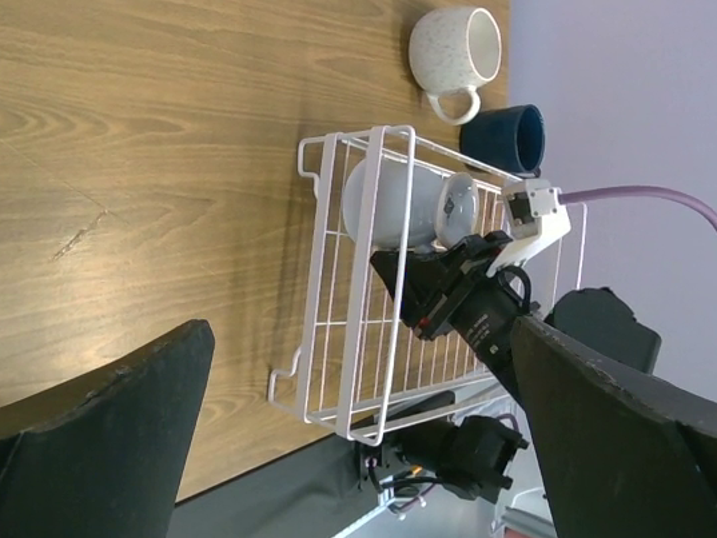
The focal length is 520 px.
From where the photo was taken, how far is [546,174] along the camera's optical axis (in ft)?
2.714

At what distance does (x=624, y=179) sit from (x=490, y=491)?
0.489 meters

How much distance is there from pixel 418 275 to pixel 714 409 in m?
0.345

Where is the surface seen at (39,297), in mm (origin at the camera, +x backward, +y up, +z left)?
(-347, -18, 213)

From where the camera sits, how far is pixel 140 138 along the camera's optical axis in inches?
15.17

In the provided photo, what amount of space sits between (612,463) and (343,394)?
0.355 m

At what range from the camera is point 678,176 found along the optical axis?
2.320 feet

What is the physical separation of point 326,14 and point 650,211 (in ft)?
1.747

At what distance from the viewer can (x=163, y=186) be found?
402 mm

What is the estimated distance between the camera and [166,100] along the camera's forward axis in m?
0.397

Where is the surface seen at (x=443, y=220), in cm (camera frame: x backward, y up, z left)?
(-43.5, 4.1, -7.1)

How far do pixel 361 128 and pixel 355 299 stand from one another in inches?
8.53

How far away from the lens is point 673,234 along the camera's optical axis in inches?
28.33

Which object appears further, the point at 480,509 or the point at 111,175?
the point at 480,509

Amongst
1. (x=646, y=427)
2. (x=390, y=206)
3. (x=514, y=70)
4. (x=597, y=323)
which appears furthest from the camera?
(x=514, y=70)

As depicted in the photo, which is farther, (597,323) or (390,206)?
(390,206)

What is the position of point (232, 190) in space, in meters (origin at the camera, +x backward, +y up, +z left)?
(-0.448, 0.068, 0.108)

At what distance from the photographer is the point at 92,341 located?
0.375 metres

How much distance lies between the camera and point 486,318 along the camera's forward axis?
1.252ft

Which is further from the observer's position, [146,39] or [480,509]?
[480,509]

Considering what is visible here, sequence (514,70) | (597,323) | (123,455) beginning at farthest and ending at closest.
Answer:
(514,70)
(597,323)
(123,455)

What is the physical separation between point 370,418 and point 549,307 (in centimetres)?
38.9

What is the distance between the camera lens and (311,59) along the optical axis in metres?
0.500
